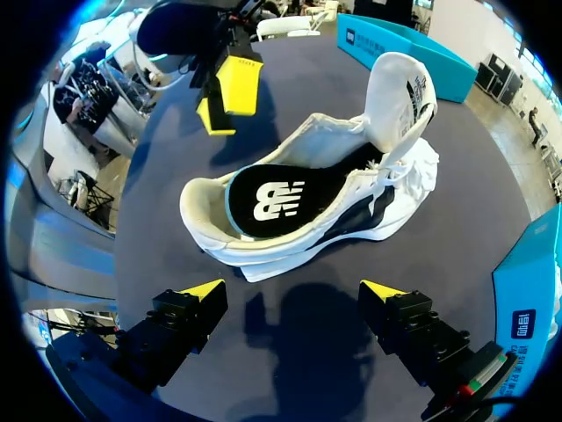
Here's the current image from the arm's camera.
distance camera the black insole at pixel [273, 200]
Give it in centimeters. approx. 14.4 cm
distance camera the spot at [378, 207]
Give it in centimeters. approx. 15.1 cm
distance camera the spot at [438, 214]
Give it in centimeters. approx. 20.2 cm
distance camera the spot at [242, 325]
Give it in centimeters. approx. 17.8 cm
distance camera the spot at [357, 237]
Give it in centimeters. approx. 20.3 cm
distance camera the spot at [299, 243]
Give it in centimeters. approx. 12.9 cm
